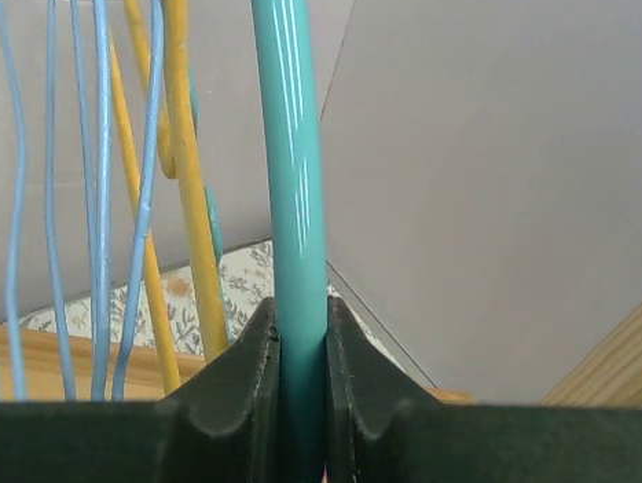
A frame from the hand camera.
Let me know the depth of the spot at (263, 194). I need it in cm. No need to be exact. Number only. 76
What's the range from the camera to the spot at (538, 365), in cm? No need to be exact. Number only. 56
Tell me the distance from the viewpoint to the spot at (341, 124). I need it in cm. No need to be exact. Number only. 70
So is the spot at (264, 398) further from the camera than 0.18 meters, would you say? No
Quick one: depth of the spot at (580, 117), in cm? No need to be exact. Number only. 47
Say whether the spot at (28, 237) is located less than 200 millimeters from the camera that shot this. No
